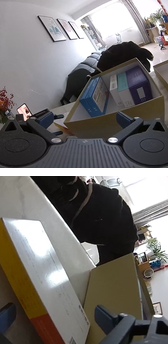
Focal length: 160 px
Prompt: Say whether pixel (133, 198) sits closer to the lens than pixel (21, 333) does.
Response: no

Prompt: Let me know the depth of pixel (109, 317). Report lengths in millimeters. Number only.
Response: 112

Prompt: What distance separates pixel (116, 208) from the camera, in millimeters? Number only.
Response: 859

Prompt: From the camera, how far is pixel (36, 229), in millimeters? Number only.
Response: 198

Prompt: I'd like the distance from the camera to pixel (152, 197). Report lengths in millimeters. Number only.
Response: 4054

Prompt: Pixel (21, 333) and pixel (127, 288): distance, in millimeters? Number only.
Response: 195

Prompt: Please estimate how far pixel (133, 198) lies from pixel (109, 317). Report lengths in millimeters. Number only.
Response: 4731

